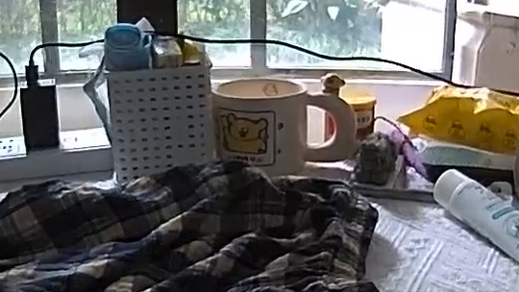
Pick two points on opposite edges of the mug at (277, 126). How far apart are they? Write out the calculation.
Actual size ≈ 13.7 cm
Endpoints: (215, 129), (353, 123)
Apparent size = √((353 − 215)² + (129 − 123)²) = 138 px
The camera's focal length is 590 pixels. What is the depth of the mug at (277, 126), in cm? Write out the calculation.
Depth = focal length × actual size / apparent size = 590 × 13.7 / 138 = 58.6 cm
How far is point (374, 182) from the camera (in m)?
0.514
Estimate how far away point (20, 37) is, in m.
2.085
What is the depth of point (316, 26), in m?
2.122
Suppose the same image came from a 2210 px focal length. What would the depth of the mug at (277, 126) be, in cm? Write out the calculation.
Depth = focal length × actual size / apparent size = 2210 × 13.7 / 138 = 219.4 cm
